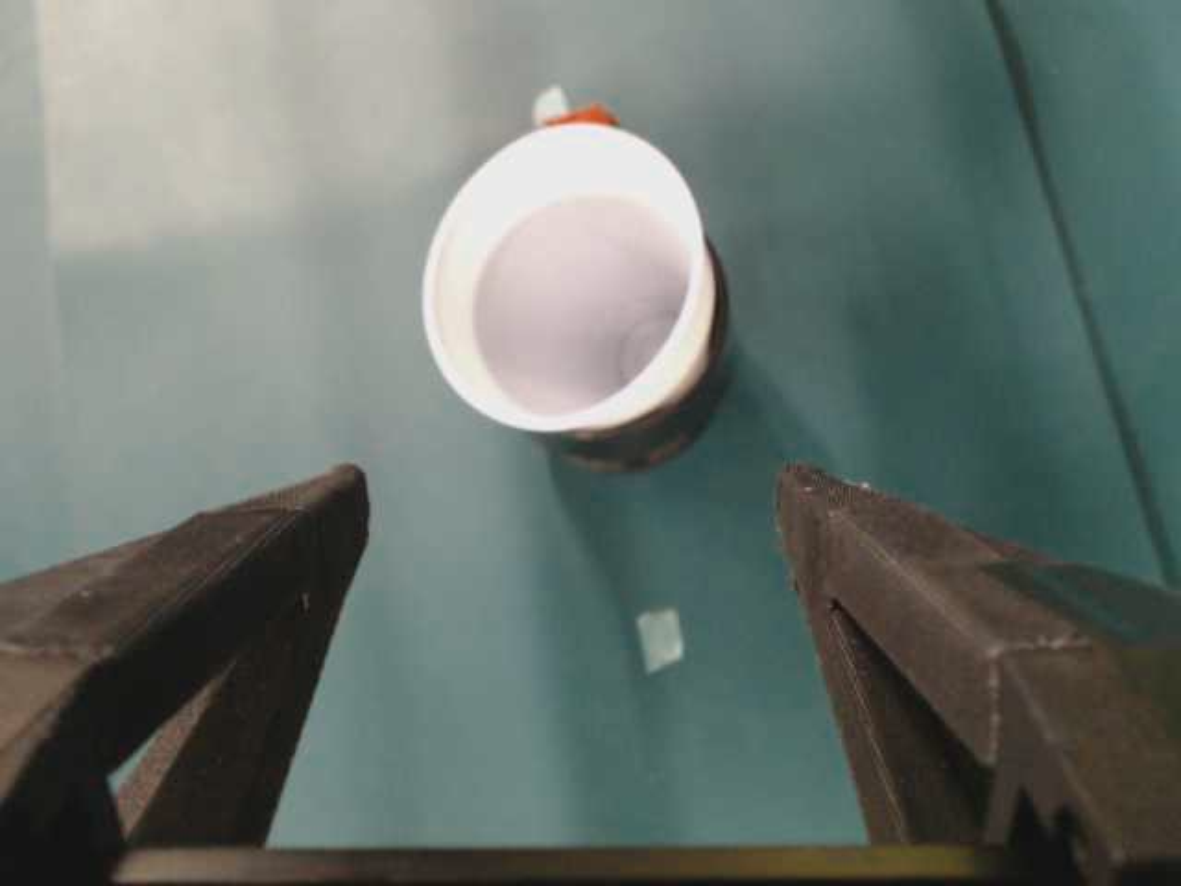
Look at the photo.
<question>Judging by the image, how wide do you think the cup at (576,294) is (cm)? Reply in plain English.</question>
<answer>The real width of the cup at (576,294) is roughly 8cm.</answer>
